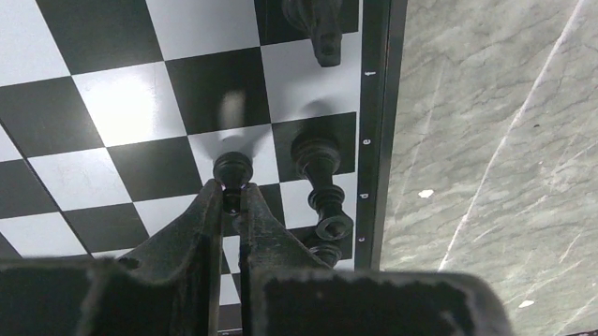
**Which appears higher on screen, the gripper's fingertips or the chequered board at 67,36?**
the chequered board at 67,36

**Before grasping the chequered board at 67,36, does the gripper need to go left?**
yes

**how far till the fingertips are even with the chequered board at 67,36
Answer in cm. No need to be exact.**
2 centimetres

